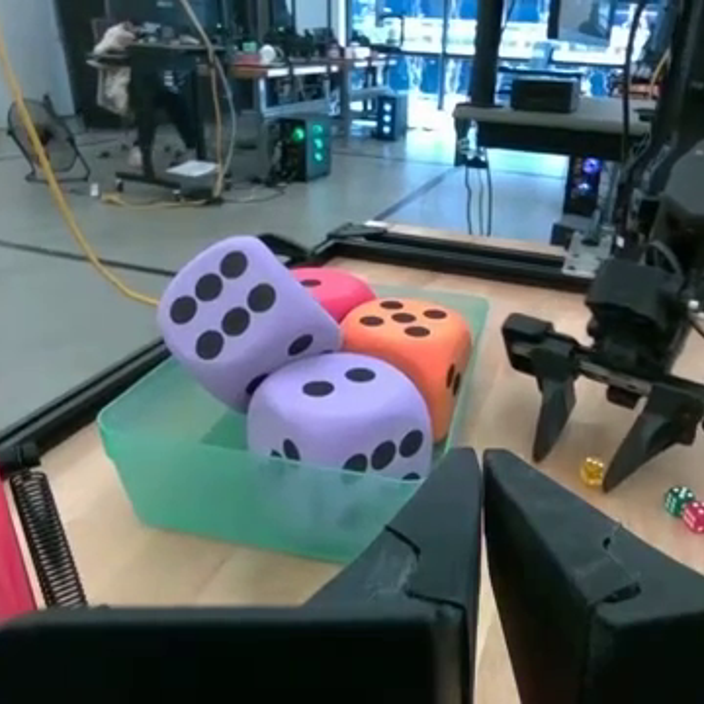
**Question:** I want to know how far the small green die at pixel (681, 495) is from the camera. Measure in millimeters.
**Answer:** About 399 mm.

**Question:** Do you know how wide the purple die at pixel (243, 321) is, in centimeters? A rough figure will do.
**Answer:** Close to 8 cm.

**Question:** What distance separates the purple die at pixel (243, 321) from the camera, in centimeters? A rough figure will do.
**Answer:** Estimated at 35 cm.

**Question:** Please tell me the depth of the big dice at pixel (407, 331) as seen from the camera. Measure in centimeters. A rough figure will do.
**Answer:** That's 42 cm.

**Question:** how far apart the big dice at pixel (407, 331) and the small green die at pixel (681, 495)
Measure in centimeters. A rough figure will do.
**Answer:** Around 20 cm, point to point.

